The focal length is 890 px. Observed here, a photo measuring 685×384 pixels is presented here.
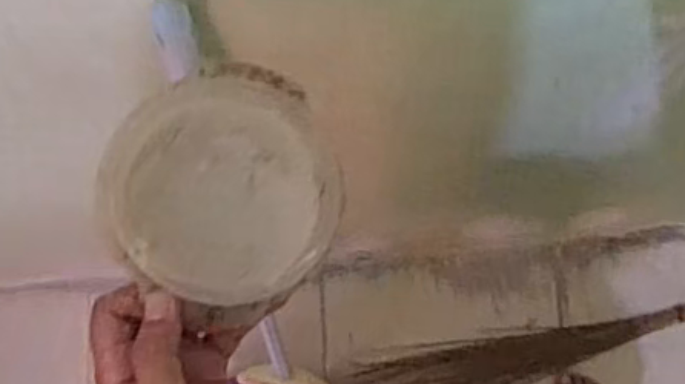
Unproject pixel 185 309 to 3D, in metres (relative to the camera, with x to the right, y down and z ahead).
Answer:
(-0.079, 0.059, 0.459)

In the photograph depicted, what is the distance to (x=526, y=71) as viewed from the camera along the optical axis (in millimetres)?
728

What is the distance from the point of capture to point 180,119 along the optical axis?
20.44 inches

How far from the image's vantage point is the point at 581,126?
0.868 meters

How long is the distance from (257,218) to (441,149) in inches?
15.09

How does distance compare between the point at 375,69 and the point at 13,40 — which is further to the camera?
the point at 375,69

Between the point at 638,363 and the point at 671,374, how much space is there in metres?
0.058

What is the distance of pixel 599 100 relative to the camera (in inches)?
31.94

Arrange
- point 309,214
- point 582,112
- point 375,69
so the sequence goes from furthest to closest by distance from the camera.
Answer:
point 582,112
point 375,69
point 309,214

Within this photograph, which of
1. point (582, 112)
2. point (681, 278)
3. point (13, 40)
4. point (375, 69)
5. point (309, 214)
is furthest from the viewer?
point (681, 278)

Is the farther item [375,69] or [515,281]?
[515,281]

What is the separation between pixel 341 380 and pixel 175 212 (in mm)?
964

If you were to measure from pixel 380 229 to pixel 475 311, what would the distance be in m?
0.220

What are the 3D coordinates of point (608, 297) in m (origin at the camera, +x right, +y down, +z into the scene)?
(0.457, 0.181, 1.494)

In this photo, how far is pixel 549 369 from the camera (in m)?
1.492

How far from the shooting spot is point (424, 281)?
4.863ft

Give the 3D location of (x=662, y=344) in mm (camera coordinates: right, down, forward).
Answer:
(538, 257, 1455)

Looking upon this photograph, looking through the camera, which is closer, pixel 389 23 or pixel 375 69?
pixel 389 23

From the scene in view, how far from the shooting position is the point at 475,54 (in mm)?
701

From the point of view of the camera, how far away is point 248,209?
0.544 m

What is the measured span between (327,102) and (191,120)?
0.266 meters

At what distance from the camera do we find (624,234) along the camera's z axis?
4.820 ft

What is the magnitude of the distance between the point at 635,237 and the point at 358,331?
0.490 m
